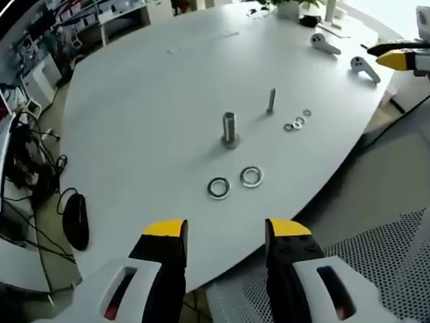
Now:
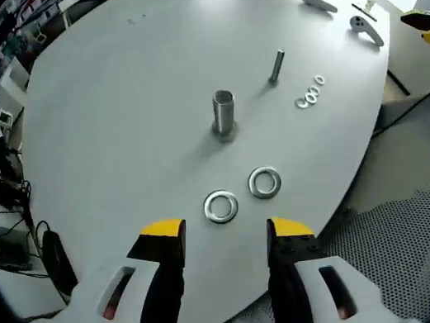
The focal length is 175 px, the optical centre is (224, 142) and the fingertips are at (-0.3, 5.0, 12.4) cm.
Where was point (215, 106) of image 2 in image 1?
[224, 123]
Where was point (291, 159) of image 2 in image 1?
[274, 164]
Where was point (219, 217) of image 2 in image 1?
[216, 196]
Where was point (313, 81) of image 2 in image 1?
[301, 112]
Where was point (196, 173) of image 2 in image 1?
[203, 169]
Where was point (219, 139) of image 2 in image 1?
[225, 146]
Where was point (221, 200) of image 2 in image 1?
[219, 185]
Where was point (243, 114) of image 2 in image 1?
[245, 130]
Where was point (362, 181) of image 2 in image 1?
[334, 188]
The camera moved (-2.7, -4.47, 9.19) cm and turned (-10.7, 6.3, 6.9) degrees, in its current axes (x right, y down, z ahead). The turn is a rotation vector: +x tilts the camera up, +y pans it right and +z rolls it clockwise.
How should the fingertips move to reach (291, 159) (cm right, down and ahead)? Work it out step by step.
In image 1: (274, 164)
Lens distortion: small
Without the rotation = (274, 164) rotated by (10.7, -6.3, -6.9) degrees = (254, 126)
Parallax in x = 254 − 291 = -37 px
Pixels from centre = 254 − 224 = 30 px
Depth = (focal length × move right − pixels from centre × move ahead) / parallax = (175 × (-2.7) − 30 × 9.19) / (-37) = (-472.5 − 275.7) / (-37) = -748.2 / (-37) = 20.2 cm
Right of the camera ≈ 8.2 cm
Down from the camera ≈ 2.1 cm
From the fingertips = (right, down, depth) − fingertips = (8.2, 2.1, 20.2) − (-0.3, 5.0, 12.4) = (8.5, -2.9, 7.8) cm
Between the fingers? no
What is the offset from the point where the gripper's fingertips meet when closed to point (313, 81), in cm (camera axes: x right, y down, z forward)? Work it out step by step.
In image 1: (301, 112)
Lens distortion: too large to triangulate
Estimated depth ≈ 24.2 cm
Right of the camera ≈ 14.2 cm
Down from the camera ≈ -9.8 cm
From the fingertips = (right, down, depth) − fingertips = (14.2, -9.8, 24.2) − (-0.3, 5.0, 12.4) = (14.5, -14.8, 11.8) cm
Between the fingers? no
